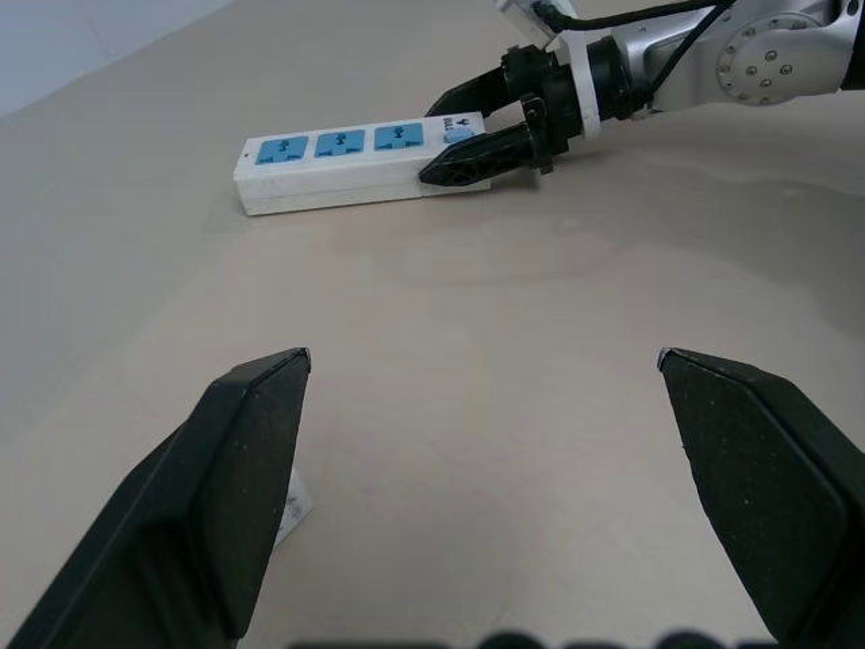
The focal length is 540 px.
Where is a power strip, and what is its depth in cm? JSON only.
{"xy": [353, 165], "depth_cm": 35.0}
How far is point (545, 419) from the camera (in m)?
0.23
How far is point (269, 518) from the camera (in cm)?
8.1
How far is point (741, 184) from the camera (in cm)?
33.4
